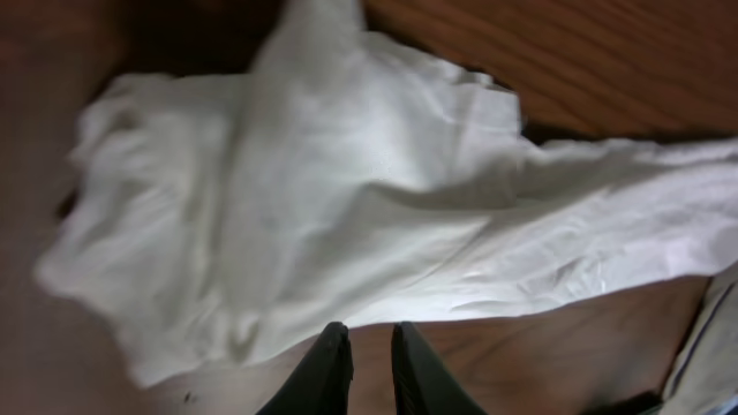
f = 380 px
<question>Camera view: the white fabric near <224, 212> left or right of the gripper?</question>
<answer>left</answer>
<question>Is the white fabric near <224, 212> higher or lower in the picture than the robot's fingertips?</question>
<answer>higher</answer>
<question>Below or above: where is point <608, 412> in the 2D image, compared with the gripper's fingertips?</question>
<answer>below</answer>
